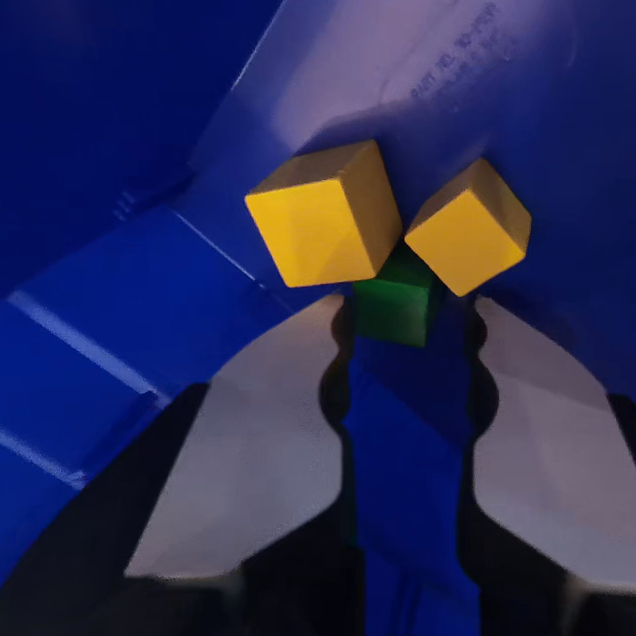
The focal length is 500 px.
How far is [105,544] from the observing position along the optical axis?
0.071 m

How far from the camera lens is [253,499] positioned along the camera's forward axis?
7.4 centimetres

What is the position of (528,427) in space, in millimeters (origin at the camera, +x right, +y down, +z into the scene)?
(37, 19, 79)

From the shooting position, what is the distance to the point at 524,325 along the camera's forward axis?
0.106 meters

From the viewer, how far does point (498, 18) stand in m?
0.097

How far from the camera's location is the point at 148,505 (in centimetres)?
7.5

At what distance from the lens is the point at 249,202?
11.8cm

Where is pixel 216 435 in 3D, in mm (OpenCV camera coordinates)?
(-15, 20, 86)

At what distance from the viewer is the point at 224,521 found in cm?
7.1

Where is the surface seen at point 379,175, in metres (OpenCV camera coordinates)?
(0.017, -0.034, 0.121)

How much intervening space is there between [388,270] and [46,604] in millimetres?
92

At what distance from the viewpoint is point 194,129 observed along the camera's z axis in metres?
0.136

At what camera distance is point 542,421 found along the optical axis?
0.080 m
